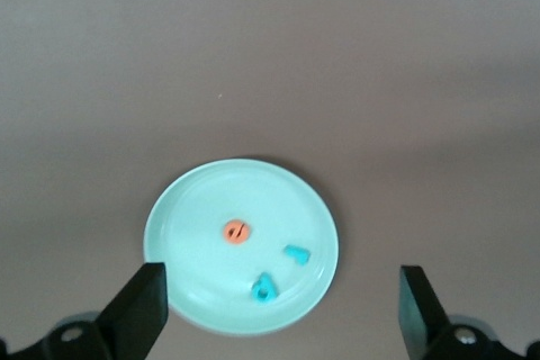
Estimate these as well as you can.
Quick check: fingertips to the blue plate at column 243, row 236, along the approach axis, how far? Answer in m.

0.284m more.

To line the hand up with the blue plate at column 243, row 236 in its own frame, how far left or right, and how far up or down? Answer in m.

The gripper should go 0.062m to the left and 0.096m down.

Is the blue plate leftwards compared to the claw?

yes

